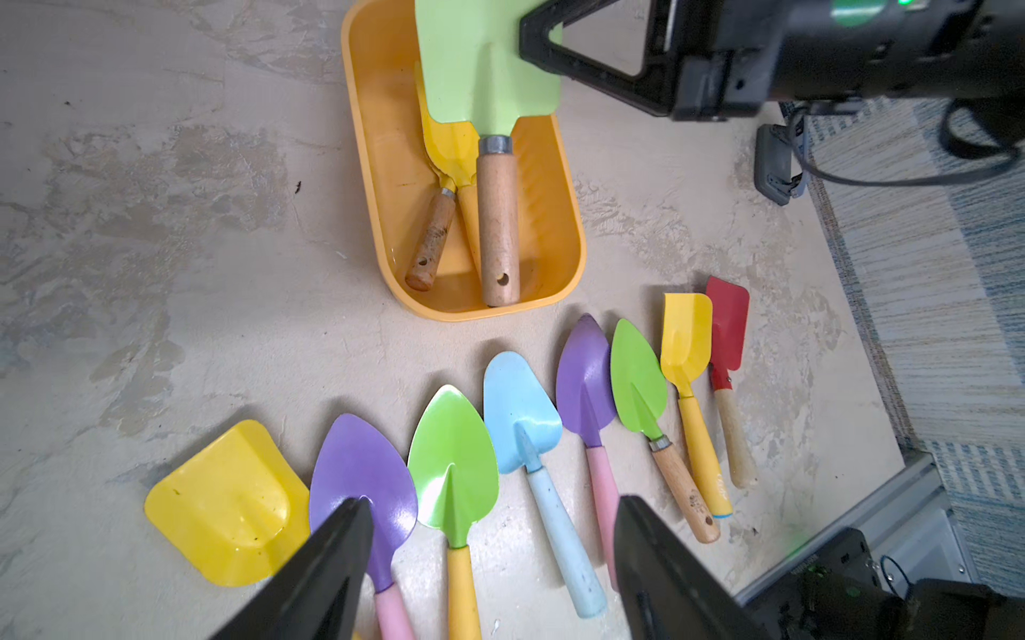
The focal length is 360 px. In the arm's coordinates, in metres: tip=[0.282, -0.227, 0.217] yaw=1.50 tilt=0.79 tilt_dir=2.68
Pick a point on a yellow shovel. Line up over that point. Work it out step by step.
Yellow shovel: pixel (688, 308)
Going straight down, the gripper lands at: (404, 444)
Offset right in the image ~ 0.278 m
Offset up in the image ~ 0.117 m
Image right, in the arm's axes = (cos(yaw), sin(yaw)) = (cos(1.50), sin(1.50)) = (0.071, 0.997)
Image up, in the arm's axes = (-sin(yaw), cos(yaw)) = (-0.997, 0.071)
Move = offset right * image right + offset up * image up = 0.278 * (0.071, 0.997) + 0.117 * (-0.997, 0.071) = (-0.097, 0.285) m
Goal = tip + move = (0.282, -0.227) + (-0.097, 0.285) = (0.185, 0.058) m
Distance to move = sqrt((-0.097)**2 + 0.285**2) = 0.301 m
Lined up already (within 0.02 m)? 0.301 >= 0.02, so no
